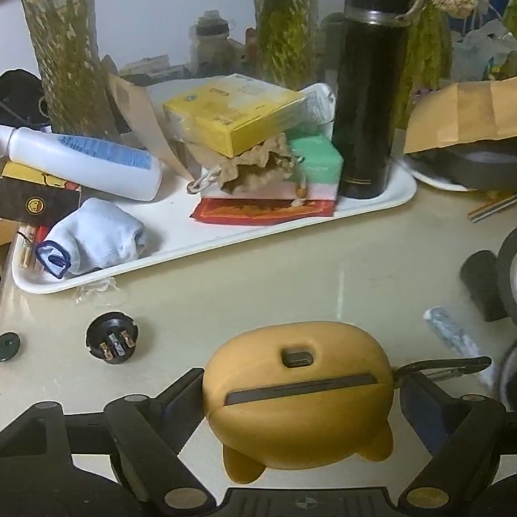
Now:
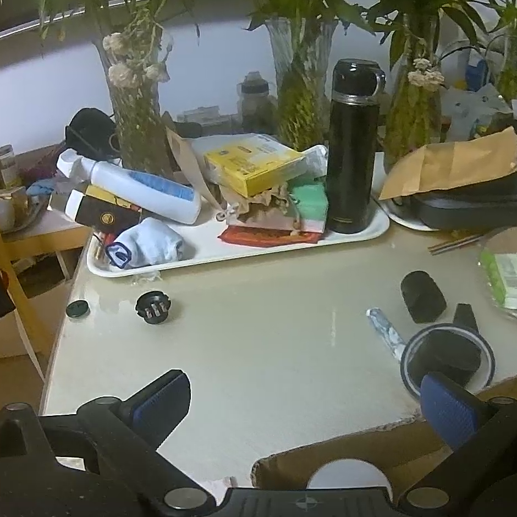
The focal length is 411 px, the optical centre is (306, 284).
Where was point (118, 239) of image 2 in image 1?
[50, 236]
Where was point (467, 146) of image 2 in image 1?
[505, 86]
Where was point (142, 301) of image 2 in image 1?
[95, 331]
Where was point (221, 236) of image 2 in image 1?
[195, 215]
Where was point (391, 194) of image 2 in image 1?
[421, 146]
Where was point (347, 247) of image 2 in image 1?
[369, 218]
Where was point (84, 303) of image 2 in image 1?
[14, 338]
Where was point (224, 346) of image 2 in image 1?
hidden
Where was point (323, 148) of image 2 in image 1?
[326, 87]
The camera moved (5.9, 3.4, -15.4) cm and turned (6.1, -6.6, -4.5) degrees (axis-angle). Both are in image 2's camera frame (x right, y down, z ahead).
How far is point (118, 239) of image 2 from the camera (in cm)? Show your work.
Match in image 1: (50, 236)
Lens distortion: too large to triangulate
Estimated depth ≈ 49.0 cm
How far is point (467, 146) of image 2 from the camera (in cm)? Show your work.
Match in image 1: (505, 86)
Lens distortion: too large to triangulate
Estimated depth ≈ 54.3 cm
